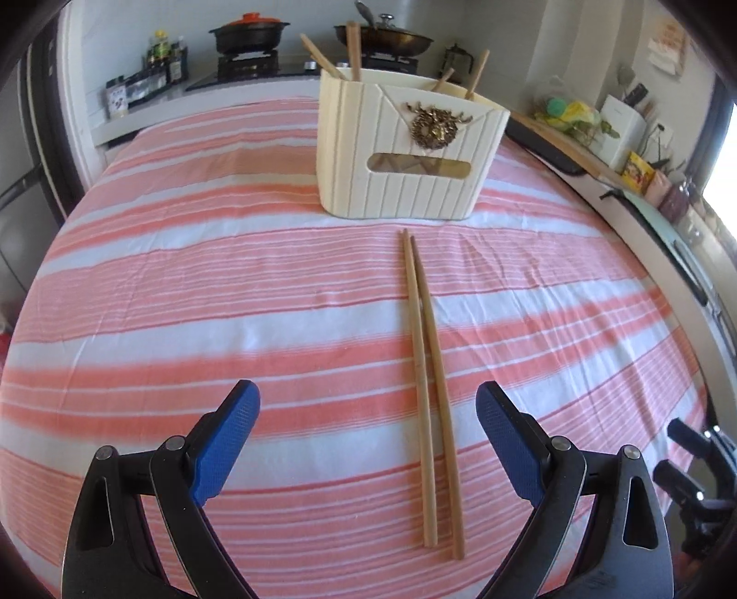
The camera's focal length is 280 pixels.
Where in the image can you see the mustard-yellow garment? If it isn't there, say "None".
None
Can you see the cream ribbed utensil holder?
Yes
